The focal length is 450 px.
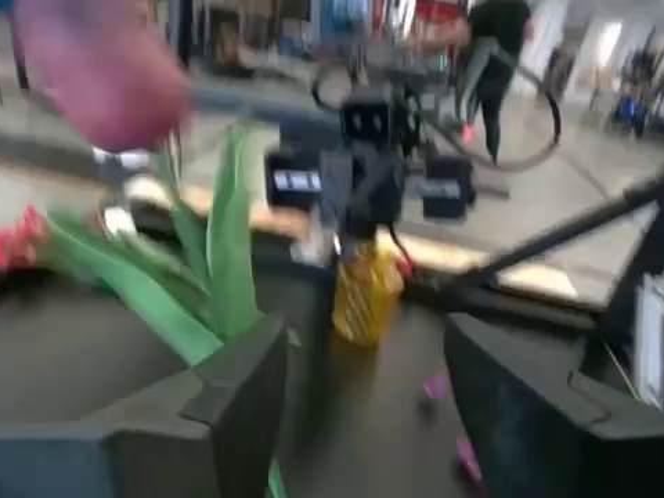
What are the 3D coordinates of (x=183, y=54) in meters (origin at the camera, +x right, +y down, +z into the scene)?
(-0.322, -0.421, 0.967)

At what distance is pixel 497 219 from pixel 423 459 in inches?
126.07

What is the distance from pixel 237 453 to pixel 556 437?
4.6 centimetres

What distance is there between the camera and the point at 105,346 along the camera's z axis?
1.459 feet

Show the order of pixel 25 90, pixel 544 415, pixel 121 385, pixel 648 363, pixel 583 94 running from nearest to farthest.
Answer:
pixel 544 415
pixel 121 385
pixel 648 363
pixel 25 90
pixel 583 94

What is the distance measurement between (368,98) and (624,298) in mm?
433

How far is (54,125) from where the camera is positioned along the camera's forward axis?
12.461ft

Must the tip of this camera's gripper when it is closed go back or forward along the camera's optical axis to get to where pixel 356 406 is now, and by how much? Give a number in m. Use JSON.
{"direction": "forward", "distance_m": 0.319}

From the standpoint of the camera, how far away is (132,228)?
601 mm

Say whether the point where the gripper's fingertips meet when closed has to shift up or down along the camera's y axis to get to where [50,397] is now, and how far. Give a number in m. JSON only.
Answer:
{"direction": "down", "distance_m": 0.108}

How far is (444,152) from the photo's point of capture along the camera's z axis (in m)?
0.395

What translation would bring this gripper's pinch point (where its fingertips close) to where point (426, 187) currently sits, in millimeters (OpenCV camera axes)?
(76, -75, 295)

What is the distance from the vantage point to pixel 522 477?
72 mm

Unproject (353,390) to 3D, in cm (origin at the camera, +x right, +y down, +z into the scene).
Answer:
(2.1, 14.1, 44.5)

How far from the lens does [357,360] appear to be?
488 mm

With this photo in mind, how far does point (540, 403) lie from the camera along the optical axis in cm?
6.6

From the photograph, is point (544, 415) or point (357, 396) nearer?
point (544, 415)

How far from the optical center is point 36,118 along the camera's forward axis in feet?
12.689

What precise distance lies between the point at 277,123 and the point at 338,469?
72.5cm

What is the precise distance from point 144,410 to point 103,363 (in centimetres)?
42.2

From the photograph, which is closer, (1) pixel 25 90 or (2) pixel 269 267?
(2) pixel 269 267

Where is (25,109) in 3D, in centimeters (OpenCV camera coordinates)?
(-280.6, -127.3, 405.1)

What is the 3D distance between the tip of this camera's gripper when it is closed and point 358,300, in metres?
0.395

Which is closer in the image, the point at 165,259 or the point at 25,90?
the point at 165,259

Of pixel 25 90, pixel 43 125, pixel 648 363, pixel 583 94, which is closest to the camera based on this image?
pixel 648 363

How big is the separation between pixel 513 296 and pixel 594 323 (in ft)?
0.356

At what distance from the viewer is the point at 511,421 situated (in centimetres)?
7.5
